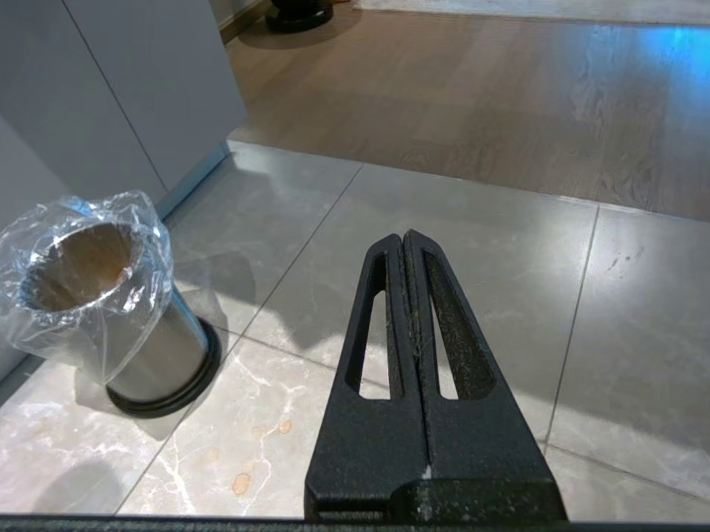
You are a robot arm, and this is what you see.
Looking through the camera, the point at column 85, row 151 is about 94 centimeters away.
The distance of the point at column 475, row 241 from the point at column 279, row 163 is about 60 centimeters.
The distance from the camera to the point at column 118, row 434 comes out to 86 centimeters.
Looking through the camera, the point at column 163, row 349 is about 80 centimeters away.
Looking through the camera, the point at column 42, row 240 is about 77 centimeters away.
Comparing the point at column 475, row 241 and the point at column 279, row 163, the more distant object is the point at column 279, row 163.
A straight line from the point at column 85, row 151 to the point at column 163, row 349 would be 44 centimeters long.
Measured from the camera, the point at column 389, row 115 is 141 centimeters away.
